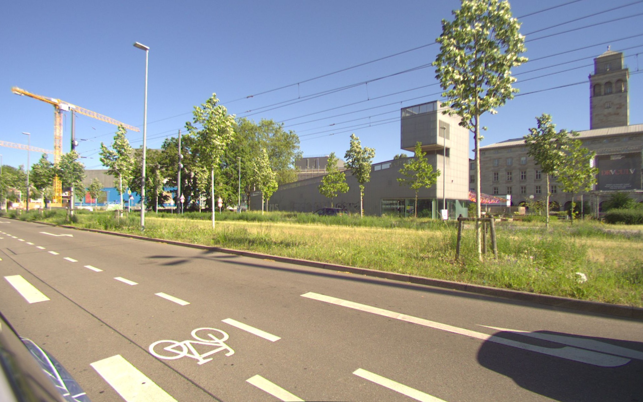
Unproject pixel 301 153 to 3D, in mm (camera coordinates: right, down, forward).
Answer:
(-3285, -10125, 75411)

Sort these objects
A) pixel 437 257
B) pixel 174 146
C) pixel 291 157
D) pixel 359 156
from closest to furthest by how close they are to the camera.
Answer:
pixel 437 257 → pixel 359 156 → pixel 174 146 → pixel 291 157

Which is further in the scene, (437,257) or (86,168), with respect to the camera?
(86,168)

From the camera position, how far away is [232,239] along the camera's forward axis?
1198 cm

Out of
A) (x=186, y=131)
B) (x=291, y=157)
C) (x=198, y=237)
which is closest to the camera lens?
(x=198, y=237)

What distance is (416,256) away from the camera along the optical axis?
313 inches

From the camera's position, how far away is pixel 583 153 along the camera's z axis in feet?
83.6

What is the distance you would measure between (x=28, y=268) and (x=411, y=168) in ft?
101

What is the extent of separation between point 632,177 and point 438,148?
872 inches

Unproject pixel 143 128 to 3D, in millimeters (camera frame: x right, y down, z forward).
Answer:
(-8071, -3244, 15624)

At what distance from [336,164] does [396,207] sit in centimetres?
913

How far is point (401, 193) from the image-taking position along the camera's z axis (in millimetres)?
40854

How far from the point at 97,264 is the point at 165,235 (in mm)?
6168

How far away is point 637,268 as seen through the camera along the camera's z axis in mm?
6563

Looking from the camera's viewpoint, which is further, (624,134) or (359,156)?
(624,134)

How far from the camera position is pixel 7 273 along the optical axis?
7.48 m

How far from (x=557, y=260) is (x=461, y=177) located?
39.0m

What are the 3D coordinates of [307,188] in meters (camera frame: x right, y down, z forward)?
(-1.38, -1.75, 52.60)

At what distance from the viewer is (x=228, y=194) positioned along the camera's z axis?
190ft

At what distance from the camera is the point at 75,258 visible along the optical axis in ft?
30.9

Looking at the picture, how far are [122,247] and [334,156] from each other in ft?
105

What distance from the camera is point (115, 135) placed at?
20.1m

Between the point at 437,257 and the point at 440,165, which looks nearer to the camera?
the point at 437,257
